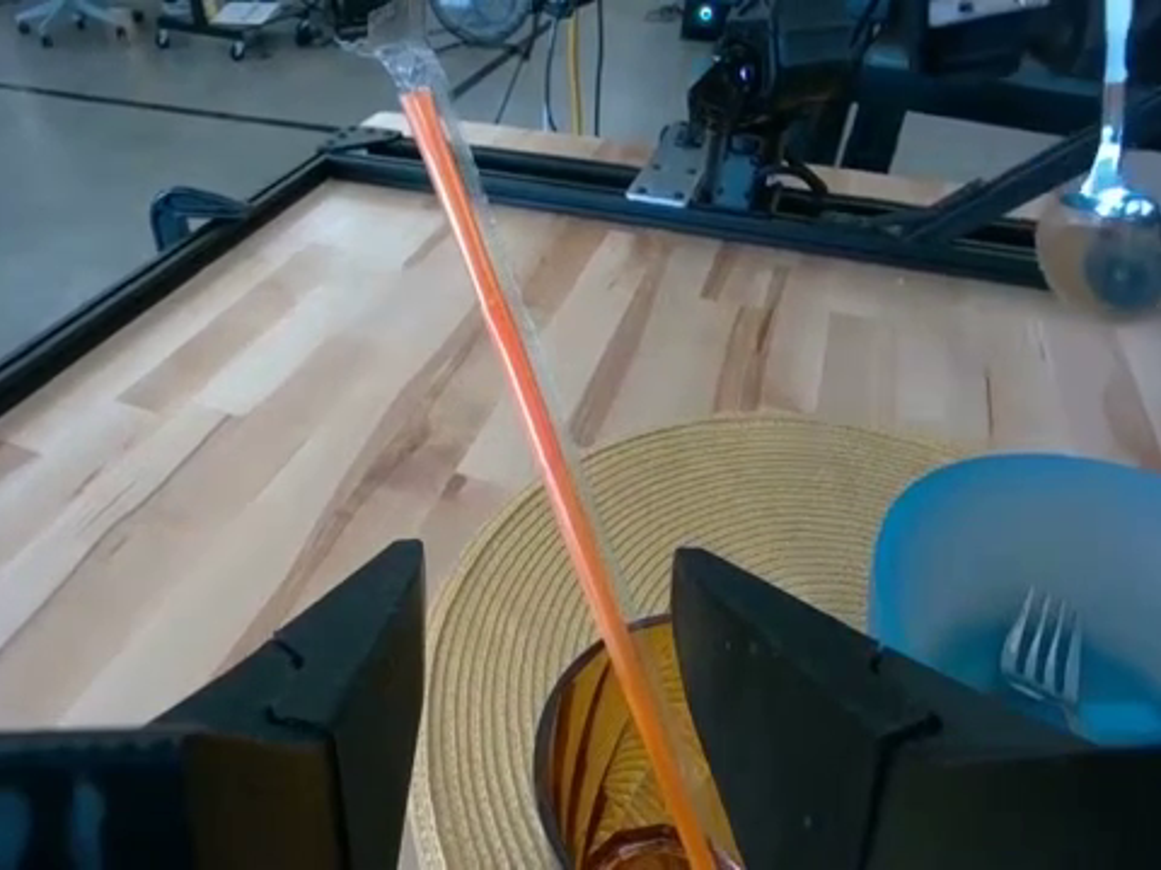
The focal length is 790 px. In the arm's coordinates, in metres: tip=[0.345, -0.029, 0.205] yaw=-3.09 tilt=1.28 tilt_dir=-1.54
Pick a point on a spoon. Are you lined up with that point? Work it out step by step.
Spoon: at (1106, 223)
Where the gripper would land, going straight down: below the picture
Error right in the picture ~ 0.217 m
Error up in the picture ~ 0.197 m
Picture right, in the arm's axes = (cos(yaw), sin(yaw)) = (cos(-3.09), sin(-3.09)) = (-0.999, -0.052)
Picture up, in the arm's axes = (-sin(yaw), cos(yaw)) = (0.052, -0.999)
Move = error right * picture right + error up * picture up = 0.217 * (-0.999, -0.052) + 0.197 * (0.052, -0.999) = (-0.207, -0.208) m
New position = tip + move = (0.345, -0.029) + (-0.207, -0.208) = (0.138, -0.237) m
Distance to move = sqrt((-0.207)**2 + (-0.208)**2) = 0.293 m
Lined up (within 0.02 m)? 0.293 >= 0.02, so no
